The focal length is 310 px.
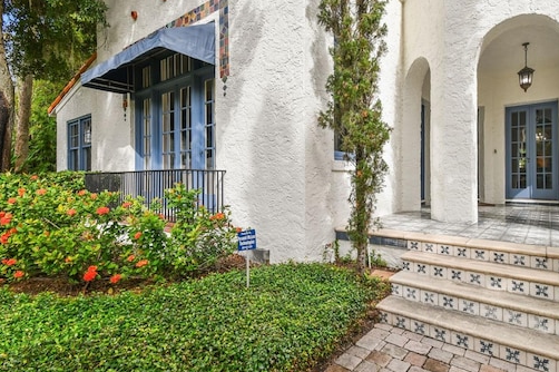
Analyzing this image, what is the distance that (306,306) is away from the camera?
9.67 feet

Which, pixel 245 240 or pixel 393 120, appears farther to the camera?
pixel 393 120

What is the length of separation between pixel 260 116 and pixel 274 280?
236 centimetres

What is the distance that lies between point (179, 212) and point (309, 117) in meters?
2.13

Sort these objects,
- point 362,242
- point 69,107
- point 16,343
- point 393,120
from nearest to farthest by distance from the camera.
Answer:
point 16,343, point 362,242, point 393,120, point 69,107

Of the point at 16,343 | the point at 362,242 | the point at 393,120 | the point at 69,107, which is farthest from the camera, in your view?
the point at 69,107

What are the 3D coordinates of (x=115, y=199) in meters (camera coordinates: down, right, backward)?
(0.18, -2.19, -4.41)

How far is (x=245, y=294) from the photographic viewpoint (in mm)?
3166

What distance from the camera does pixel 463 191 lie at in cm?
477

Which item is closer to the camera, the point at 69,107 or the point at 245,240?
the point at 245,240

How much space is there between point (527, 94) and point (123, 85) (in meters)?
9.61

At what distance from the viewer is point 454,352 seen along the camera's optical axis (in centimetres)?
278

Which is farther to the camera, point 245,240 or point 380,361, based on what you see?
point 245,240

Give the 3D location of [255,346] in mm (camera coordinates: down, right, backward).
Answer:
(1155, -159, -2312)

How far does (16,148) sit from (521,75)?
18.3 meters

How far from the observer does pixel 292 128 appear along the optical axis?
424 centimetres

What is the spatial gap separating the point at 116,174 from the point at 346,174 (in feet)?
16.5

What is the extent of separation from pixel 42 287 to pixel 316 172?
3.80m

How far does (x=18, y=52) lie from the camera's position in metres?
9.11

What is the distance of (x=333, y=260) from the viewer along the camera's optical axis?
4.51 metres

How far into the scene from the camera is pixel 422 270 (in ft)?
11.7

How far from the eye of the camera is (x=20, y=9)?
27.8 feet

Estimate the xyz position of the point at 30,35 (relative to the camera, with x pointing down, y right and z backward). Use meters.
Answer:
(-4.11, -6.68, -8.84)
